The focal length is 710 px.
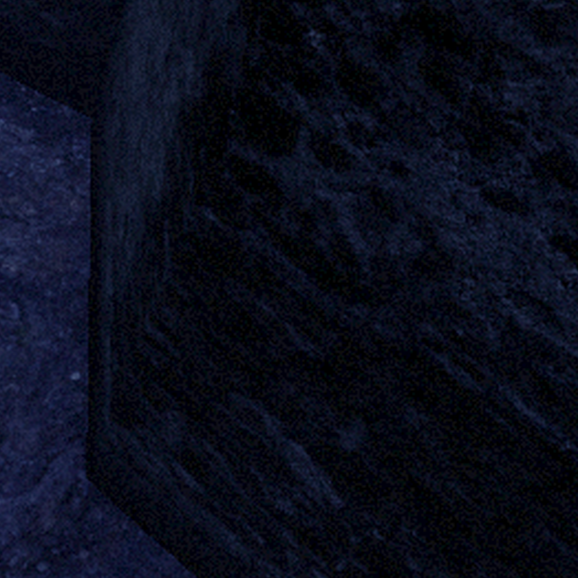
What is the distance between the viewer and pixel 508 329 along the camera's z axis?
2.23 meters

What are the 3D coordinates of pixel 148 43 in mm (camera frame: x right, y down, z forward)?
(-791, -1416, 4028)

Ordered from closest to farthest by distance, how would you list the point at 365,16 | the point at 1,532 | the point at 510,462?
1. the point at 365,16
2. the point at 510,462
3. the point at 1,532

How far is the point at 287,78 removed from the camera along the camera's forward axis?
7.30ft

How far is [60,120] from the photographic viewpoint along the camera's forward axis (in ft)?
19.6

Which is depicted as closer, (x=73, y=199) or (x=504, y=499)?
(x=504, y=499)

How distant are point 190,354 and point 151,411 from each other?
546mm

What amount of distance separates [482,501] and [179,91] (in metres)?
2.10

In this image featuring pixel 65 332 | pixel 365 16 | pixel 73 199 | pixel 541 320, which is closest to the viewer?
pixel 365 16

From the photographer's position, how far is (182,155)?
3.05 meters

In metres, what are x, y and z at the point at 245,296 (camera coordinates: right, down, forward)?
(-0.15, 0.01, 2.89)

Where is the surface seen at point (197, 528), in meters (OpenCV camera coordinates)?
(-0.40, 1.13, 4.01)

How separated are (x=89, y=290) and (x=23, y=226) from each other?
679 millimetres

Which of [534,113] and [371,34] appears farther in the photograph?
[371,34]

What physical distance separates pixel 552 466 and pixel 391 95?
135cm

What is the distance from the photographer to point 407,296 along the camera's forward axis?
2405mm

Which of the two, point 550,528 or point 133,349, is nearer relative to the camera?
point 550,528

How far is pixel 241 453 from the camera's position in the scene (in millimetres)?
3440

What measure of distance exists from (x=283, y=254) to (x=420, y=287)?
0.55m

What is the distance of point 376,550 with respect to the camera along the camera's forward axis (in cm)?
323

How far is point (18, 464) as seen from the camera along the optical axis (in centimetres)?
437

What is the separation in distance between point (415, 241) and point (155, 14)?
2463 millimetres

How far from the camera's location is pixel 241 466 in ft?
11.4
